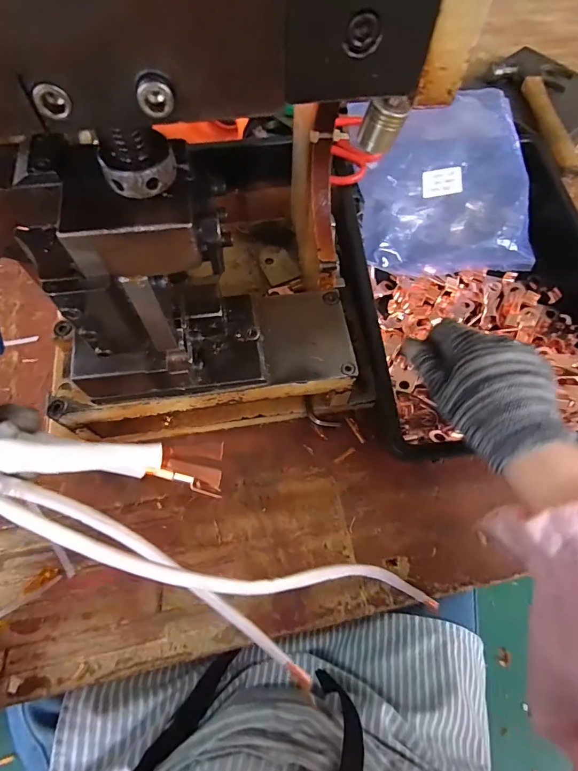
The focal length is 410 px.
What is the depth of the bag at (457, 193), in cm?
47.5
